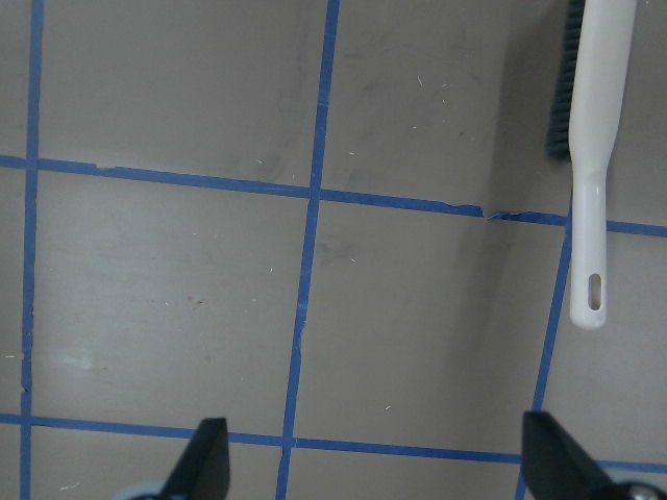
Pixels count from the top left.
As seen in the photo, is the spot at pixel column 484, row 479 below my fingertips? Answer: Yes.
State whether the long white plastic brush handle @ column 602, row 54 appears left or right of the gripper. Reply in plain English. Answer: To bring the tool in line with the long white plastic brush handle @ column 602, row 54, nudge it right.
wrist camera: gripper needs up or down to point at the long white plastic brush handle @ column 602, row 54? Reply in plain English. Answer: Per the wrist feed, pointing the jaws at the long white plastic brush handle @ column 602, row 54 needs a move up.
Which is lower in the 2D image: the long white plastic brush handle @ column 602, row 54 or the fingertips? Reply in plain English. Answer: In the 2D image, the fingertips appear lower than the long white plastic brush handle @ column 602, row 54.
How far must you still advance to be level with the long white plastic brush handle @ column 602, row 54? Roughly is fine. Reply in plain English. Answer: The gripper's remaining advance to be level with the long white plastic brush handle @ column 602, row 54 is 9 in.
